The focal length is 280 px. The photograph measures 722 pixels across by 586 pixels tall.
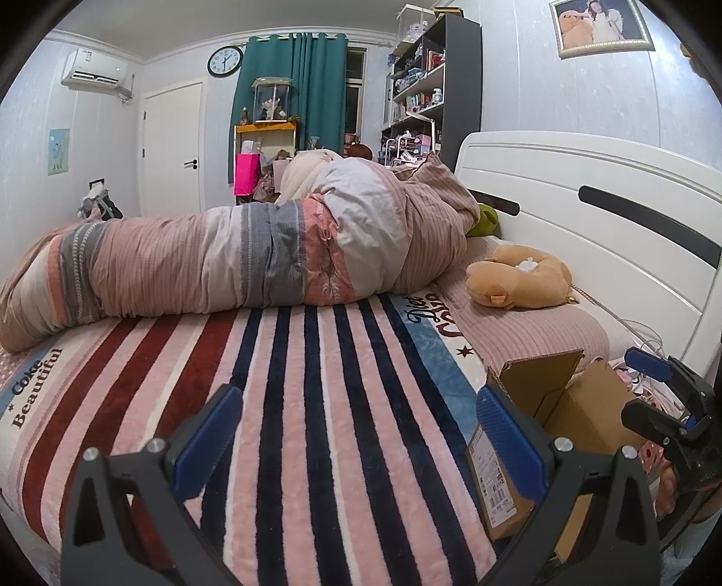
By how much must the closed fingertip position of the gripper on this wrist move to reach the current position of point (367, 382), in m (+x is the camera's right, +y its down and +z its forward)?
(0.014, 0.103, 0.344)

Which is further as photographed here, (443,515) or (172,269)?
(172,269)

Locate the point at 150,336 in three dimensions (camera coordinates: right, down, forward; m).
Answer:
(-0.493, 0.074, 0.512)

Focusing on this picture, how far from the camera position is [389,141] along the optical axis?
2.23 meters

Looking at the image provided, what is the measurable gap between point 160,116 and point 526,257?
368.7cm

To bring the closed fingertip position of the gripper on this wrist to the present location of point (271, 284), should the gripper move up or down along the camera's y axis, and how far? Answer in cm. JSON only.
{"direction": "up", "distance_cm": 8.2}

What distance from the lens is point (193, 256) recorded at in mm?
538

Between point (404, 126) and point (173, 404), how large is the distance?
2499 mm

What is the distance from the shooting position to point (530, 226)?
86.3cm

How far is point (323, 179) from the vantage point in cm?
71.5

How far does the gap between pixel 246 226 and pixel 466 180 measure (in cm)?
118.8

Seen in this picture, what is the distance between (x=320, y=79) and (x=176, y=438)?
317.2cm

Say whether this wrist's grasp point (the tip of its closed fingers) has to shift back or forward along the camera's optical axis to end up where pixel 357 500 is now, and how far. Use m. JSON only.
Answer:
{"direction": "forward", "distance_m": 0.147}

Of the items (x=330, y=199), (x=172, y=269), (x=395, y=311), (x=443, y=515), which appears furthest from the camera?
(x=395, y=311)

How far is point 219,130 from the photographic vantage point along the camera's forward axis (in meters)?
2.29

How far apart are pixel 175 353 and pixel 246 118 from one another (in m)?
2.72

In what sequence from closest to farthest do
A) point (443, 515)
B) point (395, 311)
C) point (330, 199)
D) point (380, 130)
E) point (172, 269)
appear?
1. point (443, 515)
2. point (172, 269)
3. point (330, 199)
4. point (395, 311)
5. point (380, 130)

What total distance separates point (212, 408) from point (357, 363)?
44.2cm

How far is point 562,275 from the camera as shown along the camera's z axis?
59.4 centimetres

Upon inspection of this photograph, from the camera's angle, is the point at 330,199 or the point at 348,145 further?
the point at 348,145

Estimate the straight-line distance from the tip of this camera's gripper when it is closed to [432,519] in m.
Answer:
0.27

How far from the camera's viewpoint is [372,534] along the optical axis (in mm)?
234

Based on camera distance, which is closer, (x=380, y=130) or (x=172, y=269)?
(x=172, y=269)

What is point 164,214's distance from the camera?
2576 millimetres

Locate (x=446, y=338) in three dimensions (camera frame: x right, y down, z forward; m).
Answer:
(0.196, 0.077, 0.600)

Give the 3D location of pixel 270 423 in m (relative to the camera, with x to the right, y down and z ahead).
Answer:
(-0.134, 0.180, 0.375)

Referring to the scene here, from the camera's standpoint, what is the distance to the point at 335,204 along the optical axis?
0.63 metres
